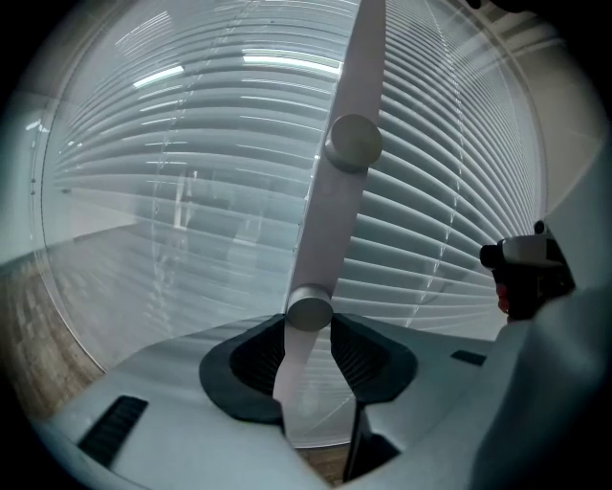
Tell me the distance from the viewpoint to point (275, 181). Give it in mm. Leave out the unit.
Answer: 112
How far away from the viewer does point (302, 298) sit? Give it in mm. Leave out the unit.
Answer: 90
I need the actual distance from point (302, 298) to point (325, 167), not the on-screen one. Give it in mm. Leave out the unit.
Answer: 84
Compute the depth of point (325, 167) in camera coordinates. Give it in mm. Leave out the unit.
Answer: 82
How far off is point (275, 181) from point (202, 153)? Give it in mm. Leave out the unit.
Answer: 73
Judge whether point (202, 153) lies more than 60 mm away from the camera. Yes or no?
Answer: yes
